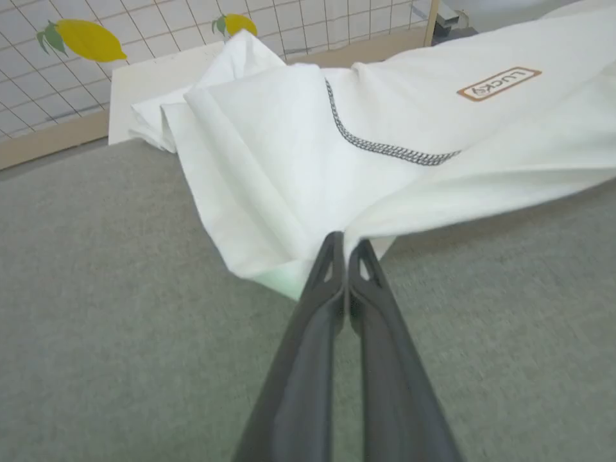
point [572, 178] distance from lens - 131 mm
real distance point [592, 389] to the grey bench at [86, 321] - 221 mm
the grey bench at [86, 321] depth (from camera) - 159 mm
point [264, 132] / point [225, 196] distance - 41 mm
